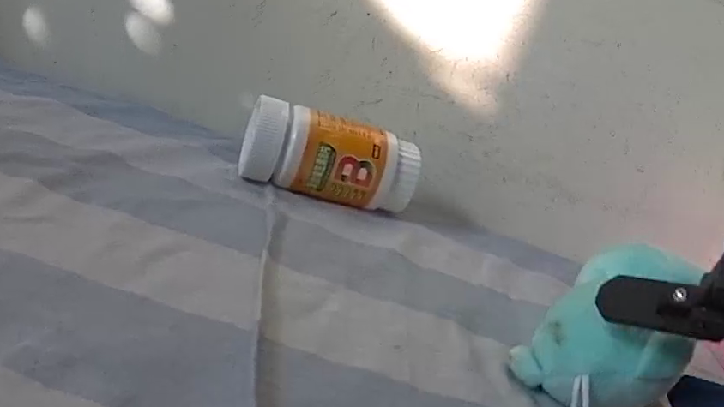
Putting the teal plush bear into the spot the bottle at (313, 152) currently occupies means moving it which way in the image, right or left?
left
Sweeping a sheet leftward across the whole view, which ends up covered last: the bottle at (313, 152) or the teal plush bear?
the bottle
To stretch a string straight from the camera to one object, which needs the shorter string, the bottle at (313, 152) or the teal plush bear?
the teal plush bear
Compared with the teal plush bear, does the bottle at (313, 152) have more room between it and the photo's top edge?
no
